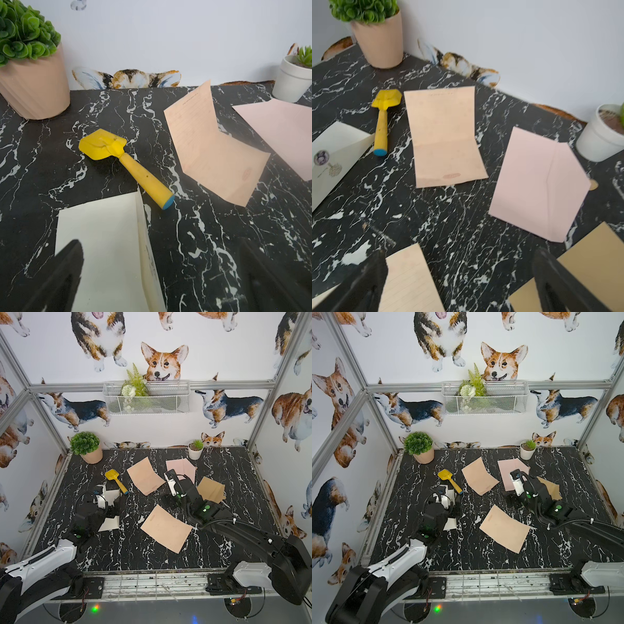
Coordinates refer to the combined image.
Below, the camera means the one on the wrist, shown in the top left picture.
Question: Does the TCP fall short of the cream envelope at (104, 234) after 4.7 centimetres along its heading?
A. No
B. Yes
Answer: B. Yes

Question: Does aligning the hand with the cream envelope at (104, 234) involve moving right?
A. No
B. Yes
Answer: A. No

